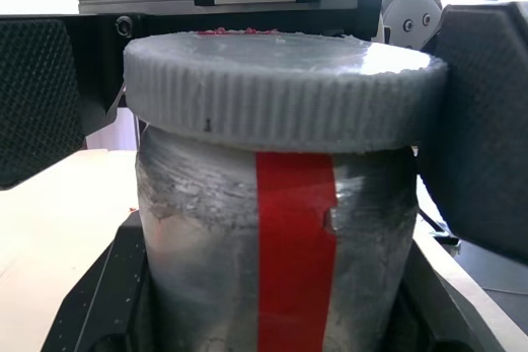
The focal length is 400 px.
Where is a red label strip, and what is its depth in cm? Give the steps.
Location: (294, 279)
Edges: (259, 292), (331, 293)
Apparent span = √((331 - 259)² + (293 - 292)²) = 72 px
Physical span ≈ 1.0 cm
Depth = focal length × physical span / apparent span = 400 × 1.0 / 72 = 5.6 cm
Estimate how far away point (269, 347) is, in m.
0.059
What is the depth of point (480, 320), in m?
0.060
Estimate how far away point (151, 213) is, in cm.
6.1
